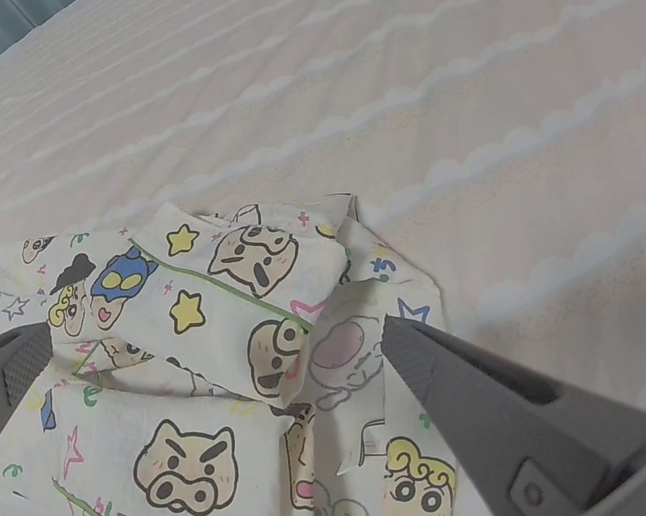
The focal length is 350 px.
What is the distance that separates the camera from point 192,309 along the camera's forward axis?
17.2cm

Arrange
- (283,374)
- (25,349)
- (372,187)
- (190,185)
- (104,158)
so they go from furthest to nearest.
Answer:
1. (104,158)
2. (190,185)
3. (372,187)
4. (283,374)
5. (25,349)

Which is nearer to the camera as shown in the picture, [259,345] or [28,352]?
[28,352]

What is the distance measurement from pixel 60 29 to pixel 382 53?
3.288 feet

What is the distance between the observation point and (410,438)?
0.547ft

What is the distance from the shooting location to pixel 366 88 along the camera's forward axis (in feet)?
0.837

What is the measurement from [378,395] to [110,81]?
1.580 feet

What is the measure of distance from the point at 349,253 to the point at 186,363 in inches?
3.85

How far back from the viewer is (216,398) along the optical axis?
0.530 feet

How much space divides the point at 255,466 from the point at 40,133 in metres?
0.521

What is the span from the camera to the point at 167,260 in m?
0.197

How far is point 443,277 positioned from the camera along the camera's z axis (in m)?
0.192

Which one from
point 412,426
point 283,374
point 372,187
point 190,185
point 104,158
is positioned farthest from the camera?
point 104,158

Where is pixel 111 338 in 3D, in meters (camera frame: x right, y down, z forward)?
(-0.125, 0.057, 0.197)

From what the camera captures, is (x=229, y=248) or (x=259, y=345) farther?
(x=229, y=248)

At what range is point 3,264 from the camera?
0.872 ft

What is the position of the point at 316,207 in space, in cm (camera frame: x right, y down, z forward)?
(-0.3, -2.8, 20.4)

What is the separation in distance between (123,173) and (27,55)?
915 millimetres

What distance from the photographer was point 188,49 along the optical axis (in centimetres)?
35.7

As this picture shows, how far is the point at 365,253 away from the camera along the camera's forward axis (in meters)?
0.187

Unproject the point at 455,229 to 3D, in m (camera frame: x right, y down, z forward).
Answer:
(0.073, -0.013, 0.200)

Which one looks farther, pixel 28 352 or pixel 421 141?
pixel 421 141

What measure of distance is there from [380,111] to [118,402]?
244 millimetres
